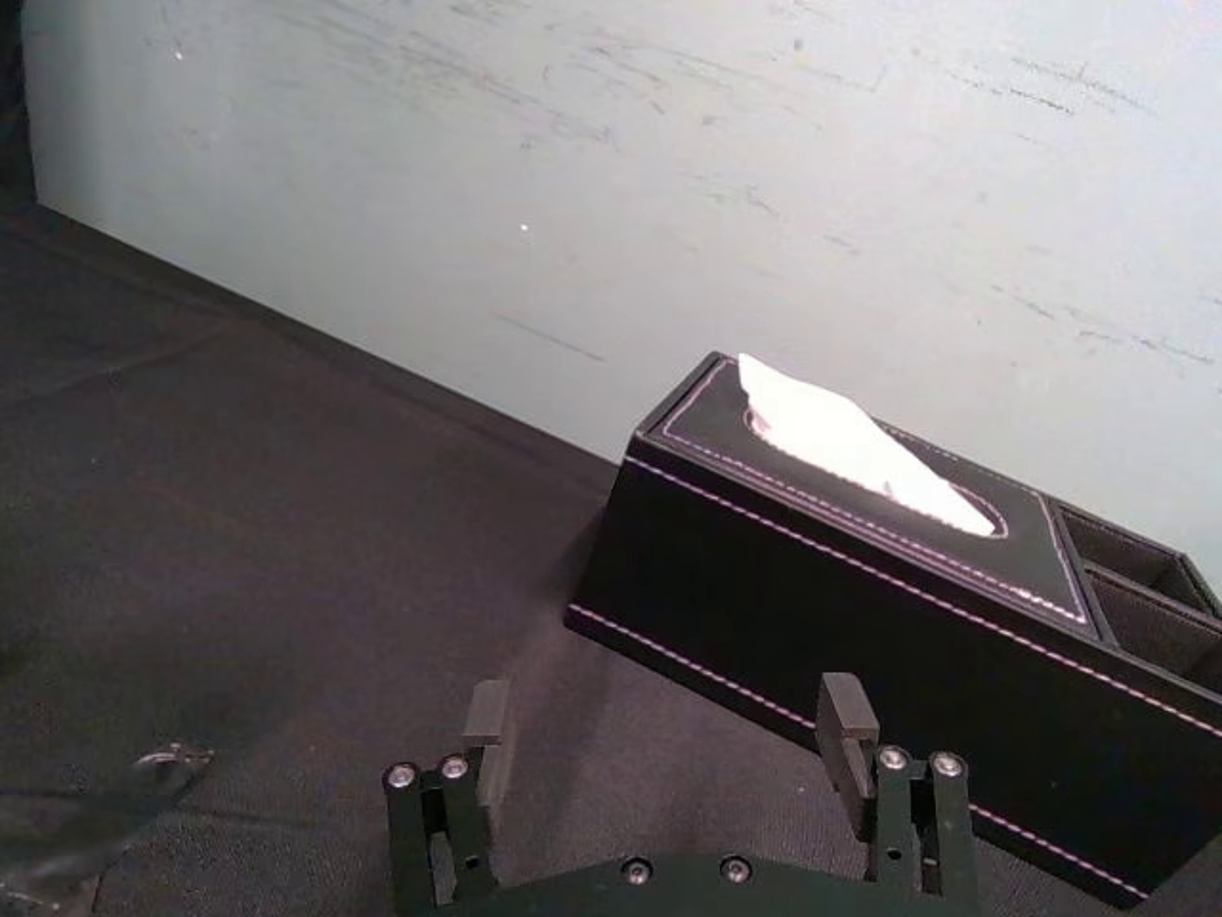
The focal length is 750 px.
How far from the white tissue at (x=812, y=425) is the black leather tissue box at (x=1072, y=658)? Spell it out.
twelve centimetres
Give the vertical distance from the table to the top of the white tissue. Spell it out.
eleven centimetres
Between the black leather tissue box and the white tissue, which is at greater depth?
the white tissue
